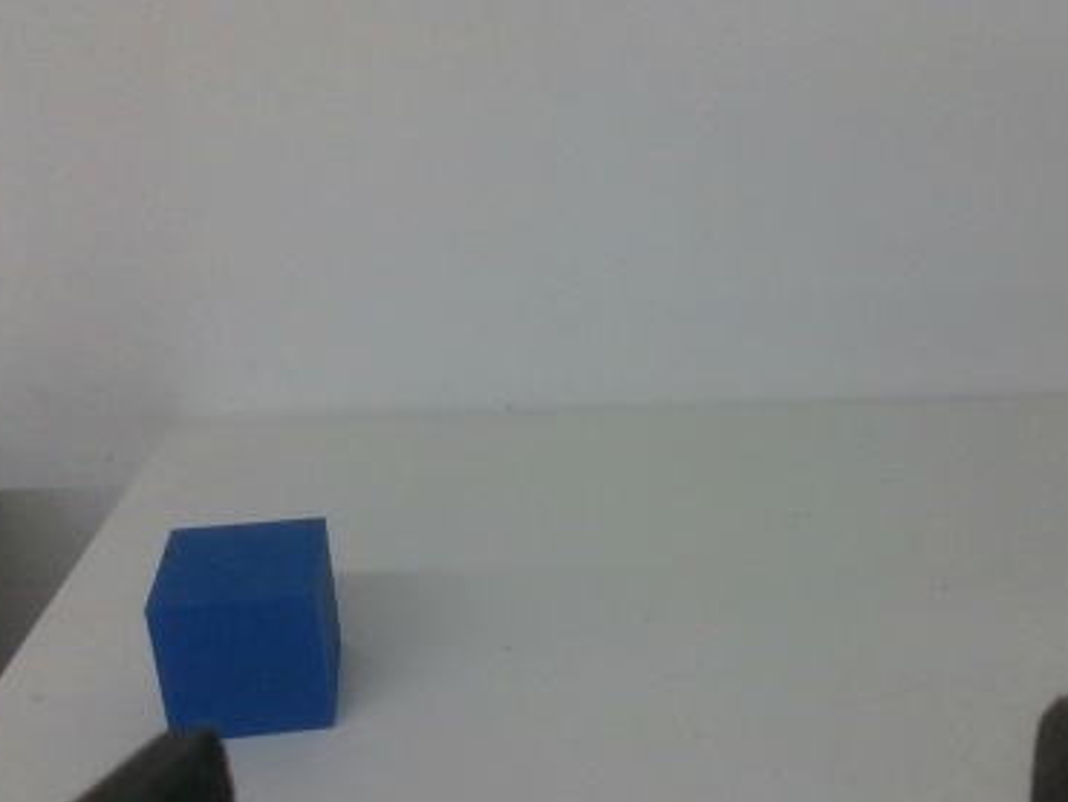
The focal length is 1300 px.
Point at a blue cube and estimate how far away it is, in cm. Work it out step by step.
Pixel: (241, 601)
Opposite edges: (235, 527), (252, 734)
Apparent size = sqrt((252 - 235)^2 + (734 - 527)^2) = 208 px
Physical size ≈ 6.8 cm
Depth = focal length * physical size / apparent size = 1300 * 6.8 / 208 = 42.5 cm
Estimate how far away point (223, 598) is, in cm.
39.7
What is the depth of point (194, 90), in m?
0.588
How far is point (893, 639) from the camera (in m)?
0.463
